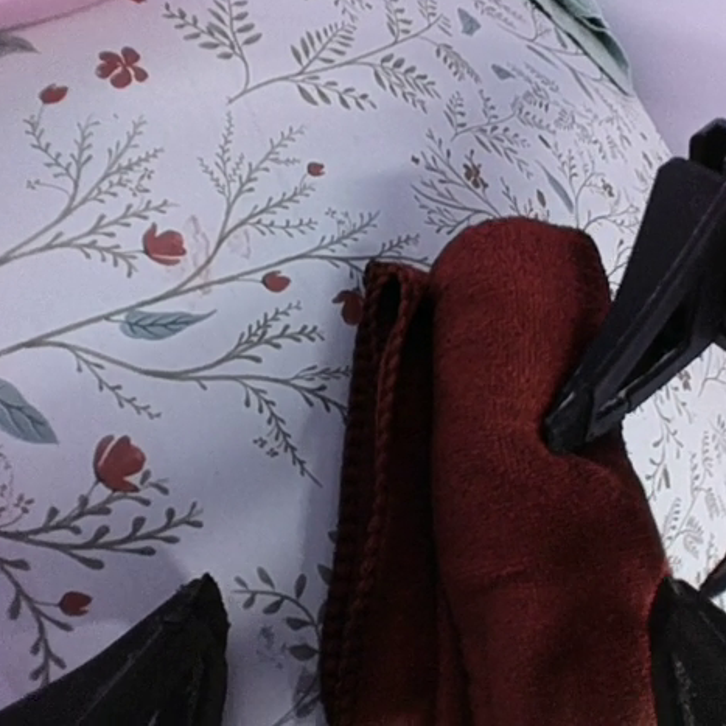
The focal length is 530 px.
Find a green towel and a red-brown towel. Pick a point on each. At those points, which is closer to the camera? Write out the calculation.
Green towel: at (569, 2), depth ≈ 40.0 cm
Red-brown towel: at (499, 569), depth ≈ 10.5 cm
Depths: 10.5 < 40.0
Closer: red-brown towel
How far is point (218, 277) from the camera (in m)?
0.124
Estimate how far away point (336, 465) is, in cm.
12.9
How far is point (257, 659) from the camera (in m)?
0.098
